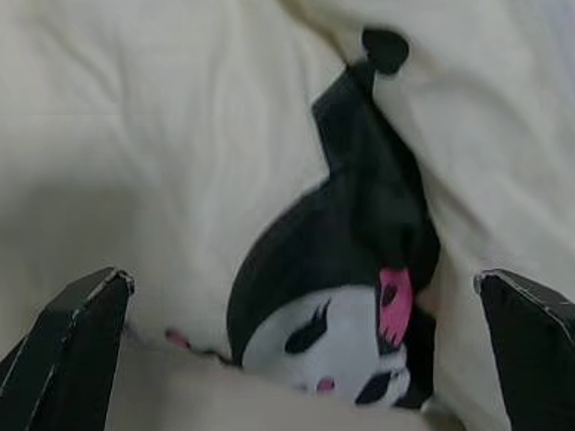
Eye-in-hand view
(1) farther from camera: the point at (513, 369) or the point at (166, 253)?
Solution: The point at (166, 253).
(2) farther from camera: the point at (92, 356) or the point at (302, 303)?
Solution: The point at (302, 303).
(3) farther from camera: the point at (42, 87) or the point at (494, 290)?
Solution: The point at (42, 87).
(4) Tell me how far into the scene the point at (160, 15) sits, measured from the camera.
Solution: Approximately 8 inches.
